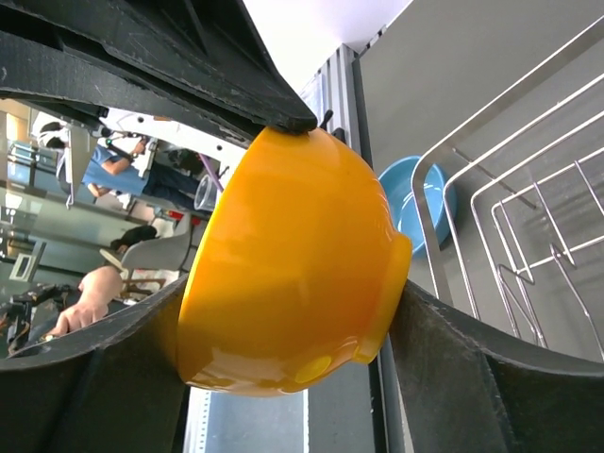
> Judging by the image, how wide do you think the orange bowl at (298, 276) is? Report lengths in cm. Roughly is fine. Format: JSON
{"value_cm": 6}
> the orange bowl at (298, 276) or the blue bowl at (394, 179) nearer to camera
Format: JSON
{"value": "orange bowl"}
